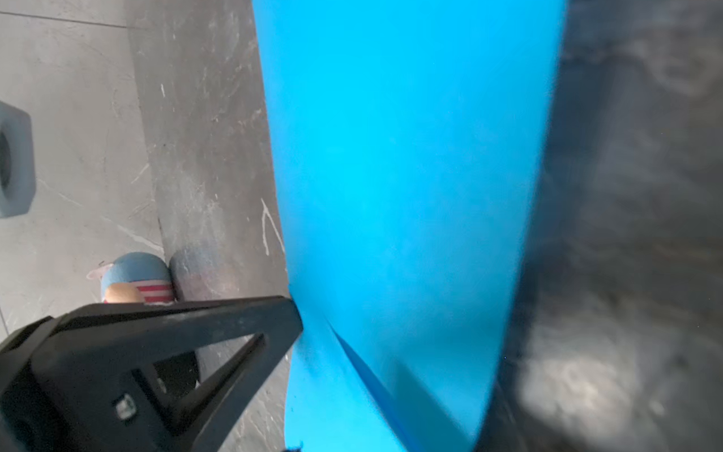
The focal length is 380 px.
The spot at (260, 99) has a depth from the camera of 16 centimetres.
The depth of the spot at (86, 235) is 51 centimetres.
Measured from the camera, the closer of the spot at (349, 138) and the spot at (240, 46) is the spot at (349, 138).
